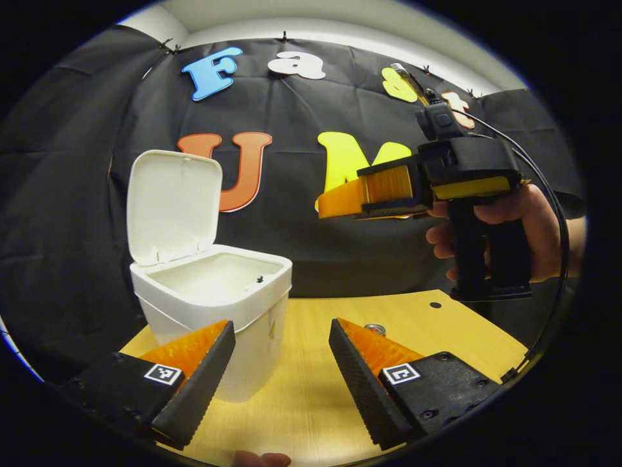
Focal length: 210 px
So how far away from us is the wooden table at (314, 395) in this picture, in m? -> I'd say 0.282 m.
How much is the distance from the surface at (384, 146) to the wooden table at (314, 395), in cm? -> It comes to 83.4 cm.
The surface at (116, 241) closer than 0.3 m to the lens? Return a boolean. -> false
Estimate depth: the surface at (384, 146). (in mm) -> Its depth is about 653 mm.
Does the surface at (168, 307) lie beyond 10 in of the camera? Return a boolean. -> false
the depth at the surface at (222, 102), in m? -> Depth: 0.555 m.
